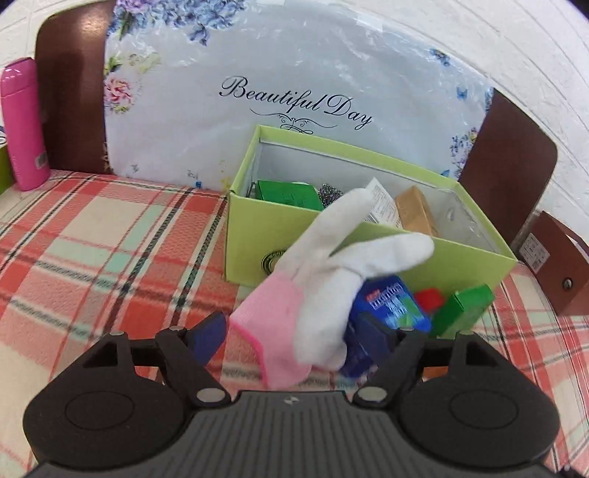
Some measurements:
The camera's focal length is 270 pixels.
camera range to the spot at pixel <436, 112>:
26.7 centimeters
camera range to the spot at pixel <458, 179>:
32.7 centimeters
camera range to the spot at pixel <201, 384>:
6.4 centimeters
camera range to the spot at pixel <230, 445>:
4.2 centimeters
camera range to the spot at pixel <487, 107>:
25.3 centimeters
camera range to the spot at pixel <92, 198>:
26.5 centimeters
